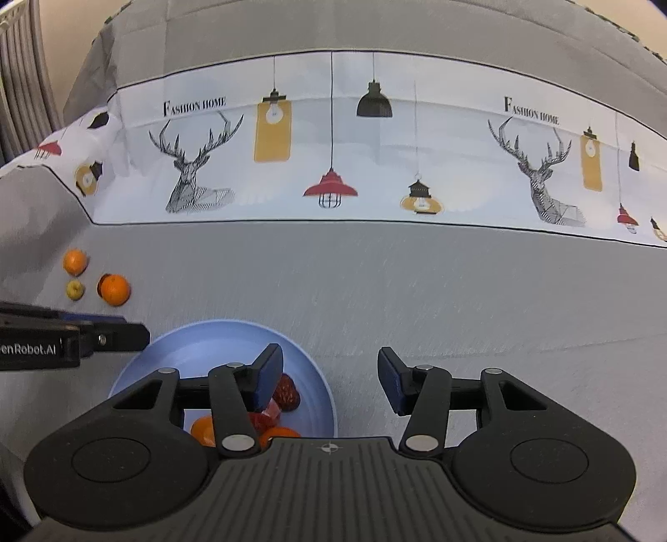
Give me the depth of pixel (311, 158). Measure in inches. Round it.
19 inches.
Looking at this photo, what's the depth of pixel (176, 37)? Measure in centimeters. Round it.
40 centimeters.
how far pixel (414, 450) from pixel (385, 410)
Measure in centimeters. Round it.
20 centimeters.
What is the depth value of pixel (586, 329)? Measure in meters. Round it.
0.27 meters.
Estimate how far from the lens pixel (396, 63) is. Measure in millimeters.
419 millimeters.
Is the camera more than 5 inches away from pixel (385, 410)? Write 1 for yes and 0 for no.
1
